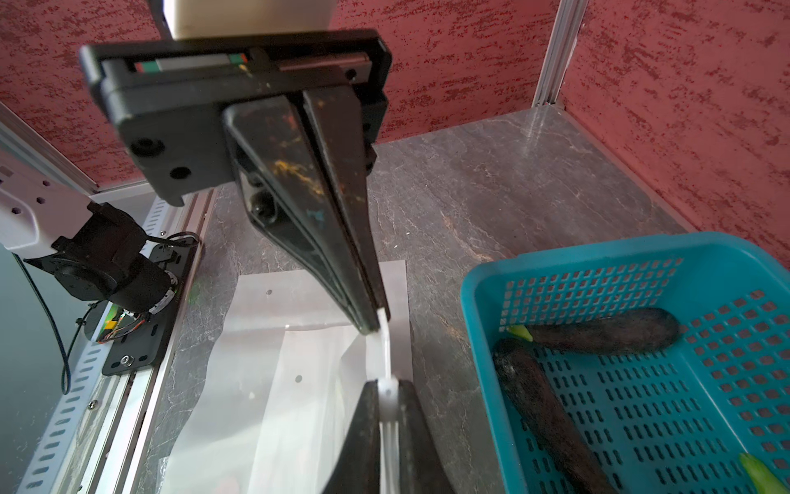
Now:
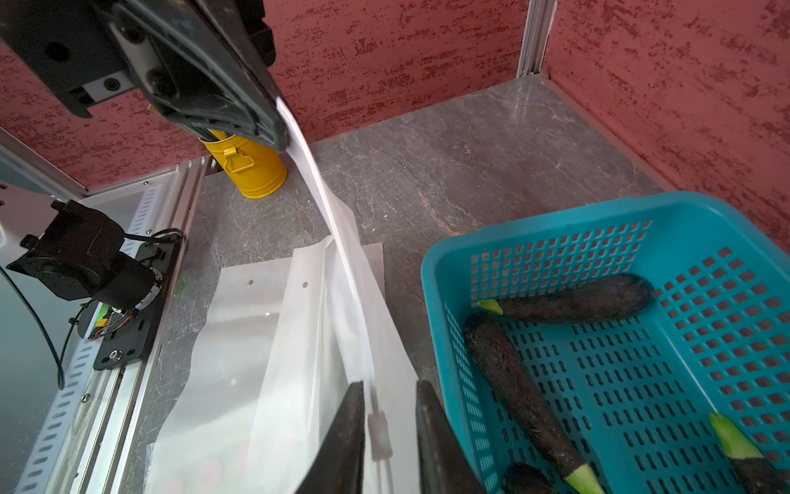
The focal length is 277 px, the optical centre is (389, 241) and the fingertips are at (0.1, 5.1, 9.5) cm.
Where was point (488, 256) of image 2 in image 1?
[523, 283]
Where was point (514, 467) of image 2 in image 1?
out of view
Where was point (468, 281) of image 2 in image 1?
[500, 306]
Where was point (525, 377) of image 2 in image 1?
[559, 407]
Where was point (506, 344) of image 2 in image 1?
[539, 372]
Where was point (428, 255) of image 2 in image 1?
[465, 279]
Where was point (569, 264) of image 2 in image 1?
[599, 295]
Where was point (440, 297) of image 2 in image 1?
[481, 322]
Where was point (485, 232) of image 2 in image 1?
[521, 260]
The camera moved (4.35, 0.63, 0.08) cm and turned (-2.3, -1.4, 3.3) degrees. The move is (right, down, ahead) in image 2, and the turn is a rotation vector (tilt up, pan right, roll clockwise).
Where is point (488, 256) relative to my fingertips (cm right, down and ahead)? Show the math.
Match in image 1: (523, 283)
Lens distortion: small
With the camera's turn undone = (523, 283) rotated by (2.3, 1.4, -3.3) degrees = (533, 264)
Disparity in x = 533 − 488 = 45 px
Pixels from centre = 533 − 389 = 144 px
Depth = (focal length × move right − pixels from centre × move ahead) / disparity = (277 × 4.35 − 144 × 0.08) / 45 = (1204.95 − 11.52) / 45 = 1193.43 / 45 = 26.5 cm
Right of the camera = (x − centre x) × depth / focal length = (488 − 389) × 26.5 / 277 = 9.5 cm
Down from the camera = (y − centre y) × depth / focal length = (256 − 241) × 26.5 / 277 = 1.4 cm
Offset = (right, down, depth) − fingertips = (9.5, 1.4, 26.5) − (0.1, 5.1, 9.5) = (9.4, -3.7, 17.0) cm
Would the fingertips close on that exact spot? no
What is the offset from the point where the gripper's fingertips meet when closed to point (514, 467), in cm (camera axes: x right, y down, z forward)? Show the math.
Match in image 1: out of view, so can't triangulate
Depth by eye ≈ 22.5 cm
Right of the camera ≈ 10.2 cm
Down from the camera ≈ 17.1 cm
Offset = (right, down, depth) − fingertips = (10.2, 17.1, 22.5) − (0.1, 5.1, 9.5) = (10.1, 12.0, 13.0) cm
Would the fingertips close on that exact spot? no
